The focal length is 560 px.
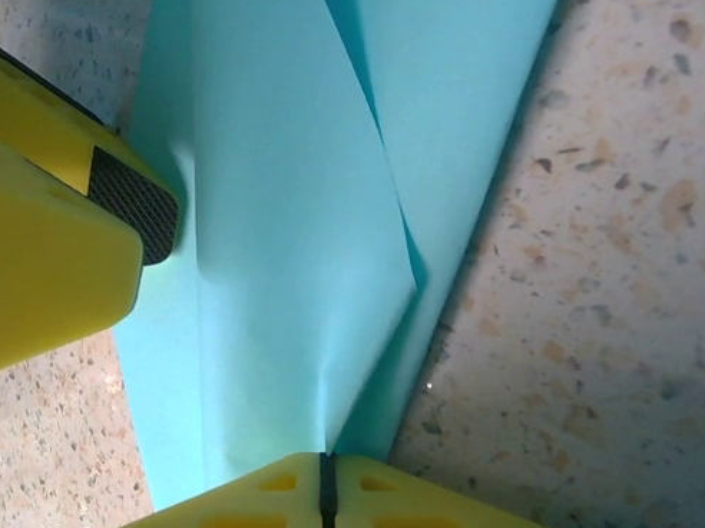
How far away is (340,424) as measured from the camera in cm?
9.4

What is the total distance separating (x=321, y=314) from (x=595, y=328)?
4.2 centimetres

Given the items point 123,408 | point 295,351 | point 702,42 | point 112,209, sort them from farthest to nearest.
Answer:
point 123,408 → point 112,209 → point 295,351 → point 702,42

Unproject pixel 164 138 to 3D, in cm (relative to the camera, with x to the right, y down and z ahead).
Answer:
(-4.3, -2.8, 12.5)

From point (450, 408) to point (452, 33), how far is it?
54 millimetres

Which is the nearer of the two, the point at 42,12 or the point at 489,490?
the point at 489,490

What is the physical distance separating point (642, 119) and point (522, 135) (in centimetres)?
1.4

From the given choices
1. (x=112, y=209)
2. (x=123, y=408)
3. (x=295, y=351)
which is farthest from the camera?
(x=123, y=408)

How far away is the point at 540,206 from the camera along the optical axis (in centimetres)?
7.6

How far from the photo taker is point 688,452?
0.221 feet

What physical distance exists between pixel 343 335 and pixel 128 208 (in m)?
0.06

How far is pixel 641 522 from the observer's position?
7.1cm

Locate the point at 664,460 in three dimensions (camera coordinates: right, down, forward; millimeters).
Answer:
(37, 24, 69)

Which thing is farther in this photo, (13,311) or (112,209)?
(112,209)

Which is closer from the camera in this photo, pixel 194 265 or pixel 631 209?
pixel 631 209

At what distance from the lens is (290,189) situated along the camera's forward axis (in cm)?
9.5

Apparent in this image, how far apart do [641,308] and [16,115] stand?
11.9cm

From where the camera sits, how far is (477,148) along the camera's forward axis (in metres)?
0.08

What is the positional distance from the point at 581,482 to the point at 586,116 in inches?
1.87

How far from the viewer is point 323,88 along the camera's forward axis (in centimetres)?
9.1

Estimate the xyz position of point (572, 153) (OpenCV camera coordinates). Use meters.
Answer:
(0.028, -0.014, 0.073)

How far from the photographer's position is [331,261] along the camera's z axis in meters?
0.09

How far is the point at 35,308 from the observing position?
0.07 metres
